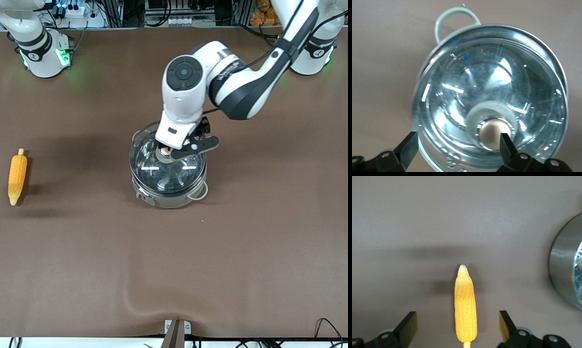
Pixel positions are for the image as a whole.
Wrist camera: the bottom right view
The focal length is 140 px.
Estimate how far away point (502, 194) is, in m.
0.293
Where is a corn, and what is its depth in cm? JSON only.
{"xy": [466, 314], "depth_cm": 29.9}
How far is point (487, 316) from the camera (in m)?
0.345
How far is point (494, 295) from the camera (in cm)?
33.5
